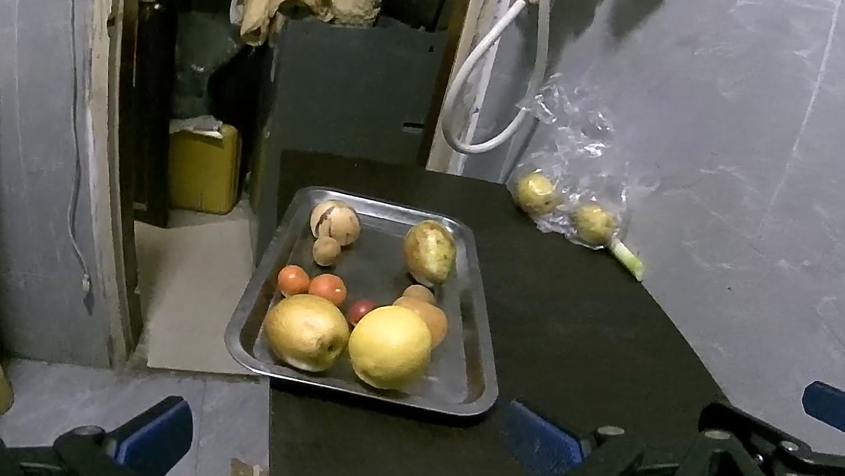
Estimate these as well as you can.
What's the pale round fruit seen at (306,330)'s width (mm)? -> 57 mm
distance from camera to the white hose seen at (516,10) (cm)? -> 73.7 cm
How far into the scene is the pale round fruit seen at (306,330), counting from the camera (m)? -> 0.321 m
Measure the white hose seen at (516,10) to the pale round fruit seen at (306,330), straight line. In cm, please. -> 73.5 cm
